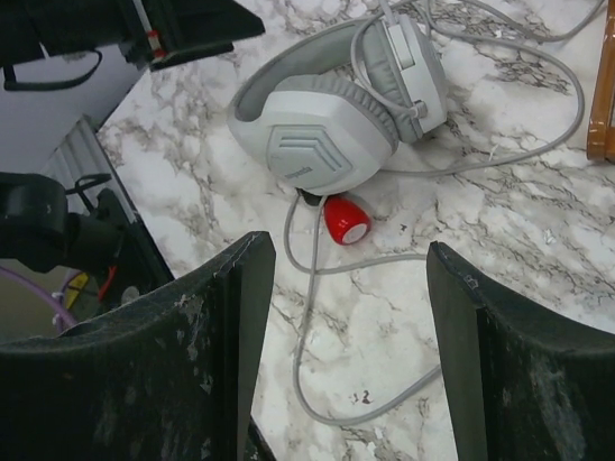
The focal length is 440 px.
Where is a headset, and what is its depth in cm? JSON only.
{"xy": [322, 130], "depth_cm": 30.2}
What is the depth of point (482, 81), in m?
0.386
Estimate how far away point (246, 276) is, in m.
0.121
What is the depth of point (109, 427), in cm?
5.8
